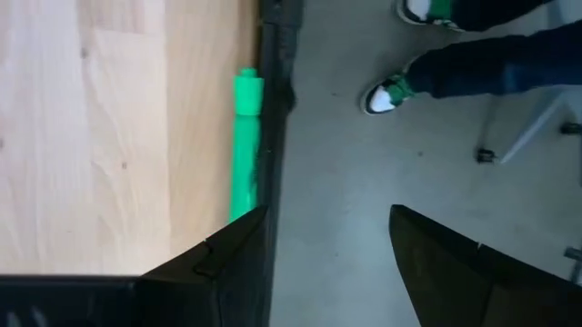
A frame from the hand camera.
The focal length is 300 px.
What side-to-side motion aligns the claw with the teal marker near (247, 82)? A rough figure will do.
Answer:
38mm left, roughly.
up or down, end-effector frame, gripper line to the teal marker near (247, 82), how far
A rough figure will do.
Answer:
About 43mm up.
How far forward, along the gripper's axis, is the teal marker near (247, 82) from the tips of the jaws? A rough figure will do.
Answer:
Approx. 87mm.
